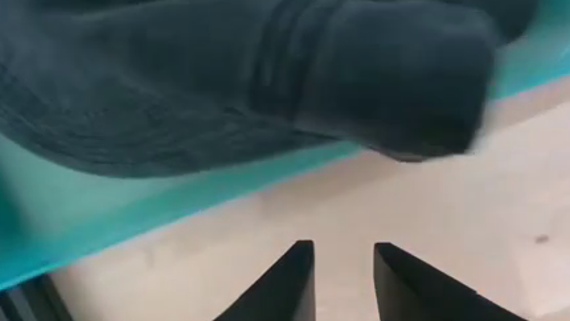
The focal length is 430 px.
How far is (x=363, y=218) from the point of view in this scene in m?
0.20

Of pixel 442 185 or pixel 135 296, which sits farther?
pixel 135 296

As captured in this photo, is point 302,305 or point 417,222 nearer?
point 302,305

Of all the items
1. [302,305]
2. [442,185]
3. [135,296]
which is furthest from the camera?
[135,296]

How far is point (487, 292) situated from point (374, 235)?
0.203 feet

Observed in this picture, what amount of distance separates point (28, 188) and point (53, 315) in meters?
0.06

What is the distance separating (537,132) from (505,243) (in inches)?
2.09

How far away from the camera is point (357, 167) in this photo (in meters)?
0.20

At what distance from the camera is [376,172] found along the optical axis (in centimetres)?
19.7

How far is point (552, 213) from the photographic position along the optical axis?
0.19 m

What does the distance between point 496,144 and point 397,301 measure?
13.4cm

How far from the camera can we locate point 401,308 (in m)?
0.08

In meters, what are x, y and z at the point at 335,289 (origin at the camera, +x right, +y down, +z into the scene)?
(0.025, 0.064, 0.206)

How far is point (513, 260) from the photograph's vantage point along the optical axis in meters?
0.20

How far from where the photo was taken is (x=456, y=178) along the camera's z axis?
7.63 inches

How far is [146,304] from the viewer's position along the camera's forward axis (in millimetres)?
216

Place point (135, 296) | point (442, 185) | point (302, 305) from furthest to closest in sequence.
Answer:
point (135, 296), point (442, 185), point (302, 305)

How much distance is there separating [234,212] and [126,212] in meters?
0.05

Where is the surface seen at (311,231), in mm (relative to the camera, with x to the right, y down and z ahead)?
(13, 34, 203)

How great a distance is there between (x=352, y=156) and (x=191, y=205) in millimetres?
76

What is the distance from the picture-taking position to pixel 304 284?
80mm

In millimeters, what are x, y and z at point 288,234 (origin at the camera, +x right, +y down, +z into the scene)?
(2, 36, 204)
